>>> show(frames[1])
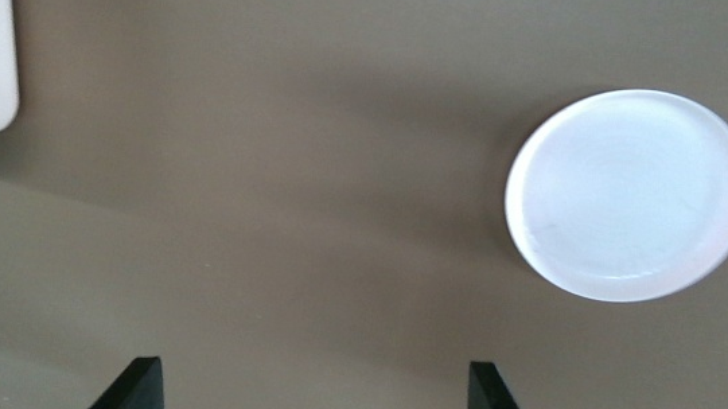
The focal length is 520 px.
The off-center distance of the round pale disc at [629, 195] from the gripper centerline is 24.5 cm right.
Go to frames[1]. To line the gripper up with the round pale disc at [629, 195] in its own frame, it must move 1.8 cm up.
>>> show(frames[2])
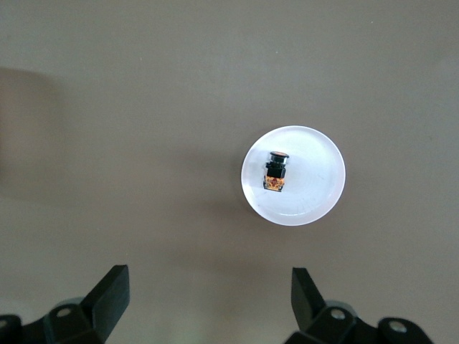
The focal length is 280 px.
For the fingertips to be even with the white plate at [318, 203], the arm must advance 35.0 cm.
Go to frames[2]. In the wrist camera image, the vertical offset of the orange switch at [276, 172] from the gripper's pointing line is 2.3 cm up.
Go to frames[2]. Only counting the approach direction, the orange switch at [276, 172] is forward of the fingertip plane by 33.1 cm.
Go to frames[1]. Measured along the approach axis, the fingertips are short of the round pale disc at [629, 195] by 27.5 cm.
